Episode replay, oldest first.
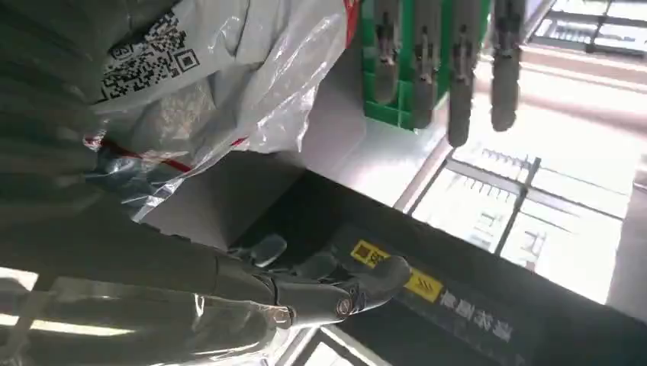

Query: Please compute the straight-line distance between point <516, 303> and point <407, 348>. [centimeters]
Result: ~10.1 centimetres.
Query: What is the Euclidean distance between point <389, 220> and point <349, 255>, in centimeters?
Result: ~5.8 centimetres.
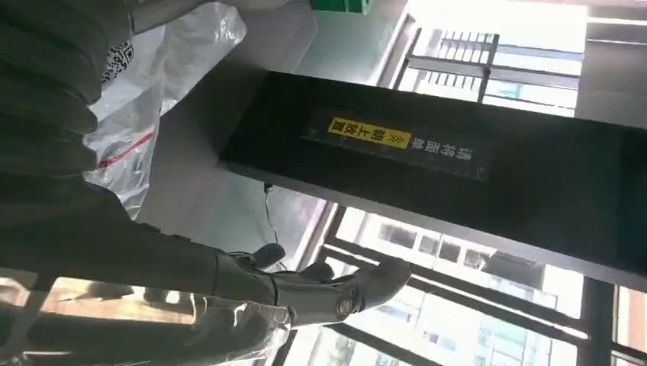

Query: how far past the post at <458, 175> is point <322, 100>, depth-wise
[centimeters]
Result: ~7.8 centimetres.
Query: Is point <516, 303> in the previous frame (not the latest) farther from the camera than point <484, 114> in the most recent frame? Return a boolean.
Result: False
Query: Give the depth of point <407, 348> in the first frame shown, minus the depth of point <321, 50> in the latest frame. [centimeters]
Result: -28.9 centimetres.
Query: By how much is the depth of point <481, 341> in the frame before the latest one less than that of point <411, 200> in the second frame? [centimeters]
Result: 5.0 centimetres.
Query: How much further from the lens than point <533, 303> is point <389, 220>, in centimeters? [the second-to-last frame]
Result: ~7.5 centimetres.
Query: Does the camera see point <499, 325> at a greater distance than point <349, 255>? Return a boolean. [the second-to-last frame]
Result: False
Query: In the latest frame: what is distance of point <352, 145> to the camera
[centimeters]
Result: ~35.4 centimetres.
